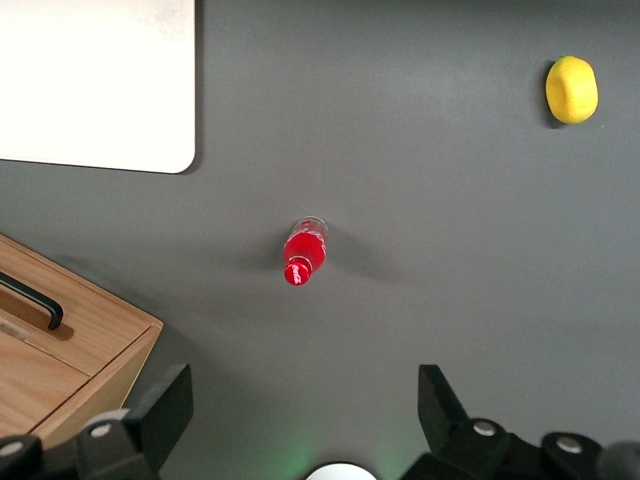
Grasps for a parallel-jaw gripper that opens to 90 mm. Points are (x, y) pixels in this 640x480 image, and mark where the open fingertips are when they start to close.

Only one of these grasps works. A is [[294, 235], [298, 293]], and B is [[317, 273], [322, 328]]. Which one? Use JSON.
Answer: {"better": "A", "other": "finger_hits_object"}

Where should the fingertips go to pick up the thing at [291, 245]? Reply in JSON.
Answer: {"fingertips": [[277, 247], [327, 275]]}

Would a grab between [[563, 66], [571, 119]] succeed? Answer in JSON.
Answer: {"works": false, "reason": "too_narrow"}

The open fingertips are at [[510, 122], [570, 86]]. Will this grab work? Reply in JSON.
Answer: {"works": false, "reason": "finger_hits_object"}

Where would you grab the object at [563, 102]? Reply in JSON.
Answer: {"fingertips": [[537, 112], [598, 73]]}

